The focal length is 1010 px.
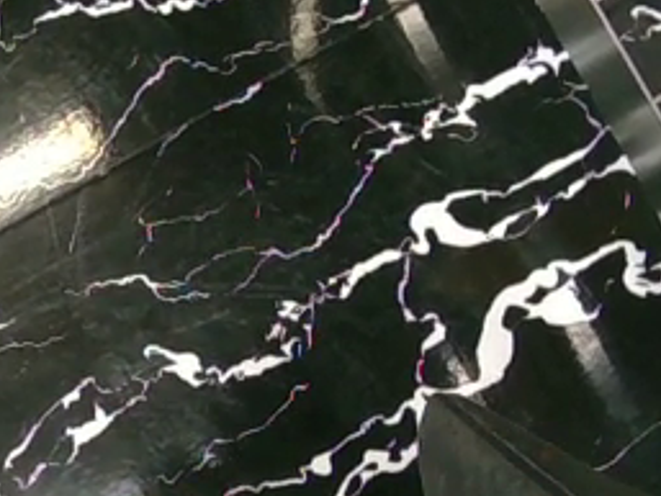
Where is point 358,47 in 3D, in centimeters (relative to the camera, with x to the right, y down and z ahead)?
(0.9, -7.2, 37.3)

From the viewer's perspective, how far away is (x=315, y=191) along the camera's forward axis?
361 mm

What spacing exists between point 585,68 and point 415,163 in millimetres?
68

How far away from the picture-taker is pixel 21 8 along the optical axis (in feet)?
1.203

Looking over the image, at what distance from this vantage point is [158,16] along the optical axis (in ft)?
1.213

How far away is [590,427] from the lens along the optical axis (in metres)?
0.352

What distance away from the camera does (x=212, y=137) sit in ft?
1.189

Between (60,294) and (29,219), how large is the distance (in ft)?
0.097

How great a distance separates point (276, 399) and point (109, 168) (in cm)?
10.2

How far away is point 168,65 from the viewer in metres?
0.366

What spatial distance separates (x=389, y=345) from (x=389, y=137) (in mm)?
74

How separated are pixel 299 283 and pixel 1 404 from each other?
0.113 meters

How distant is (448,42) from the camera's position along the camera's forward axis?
0.375 m

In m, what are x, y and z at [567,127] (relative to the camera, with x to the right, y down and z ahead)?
(0.081, -0.042, 0.372)

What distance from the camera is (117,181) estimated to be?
0.357 meters

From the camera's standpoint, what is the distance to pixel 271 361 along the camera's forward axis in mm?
349

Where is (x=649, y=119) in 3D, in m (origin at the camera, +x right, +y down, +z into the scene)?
(0.107, -0.044, 0.368)

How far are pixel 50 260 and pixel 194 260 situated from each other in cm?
5.2
